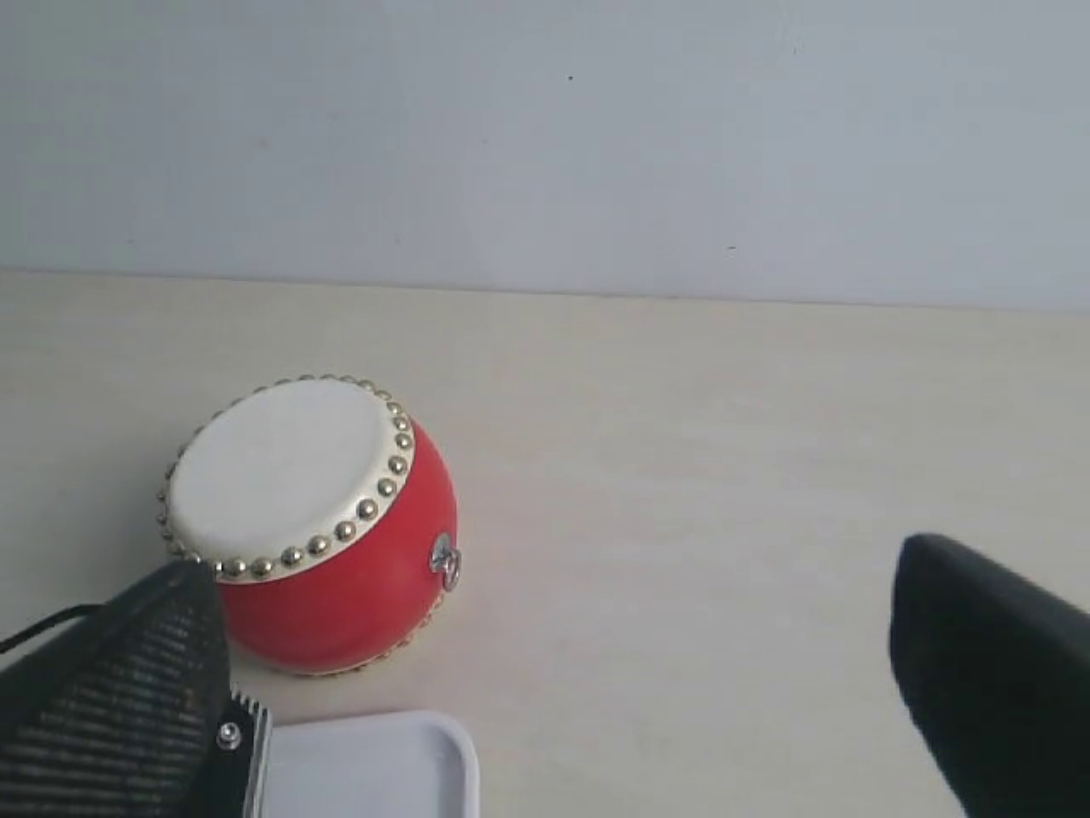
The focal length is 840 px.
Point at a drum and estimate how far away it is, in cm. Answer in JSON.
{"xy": [312, 493], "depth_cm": 38.0}
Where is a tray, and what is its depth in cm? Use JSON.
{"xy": [392, 766], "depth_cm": 39.2}
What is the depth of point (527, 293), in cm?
64.2
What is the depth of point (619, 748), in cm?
38.3
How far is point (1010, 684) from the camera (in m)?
0.093
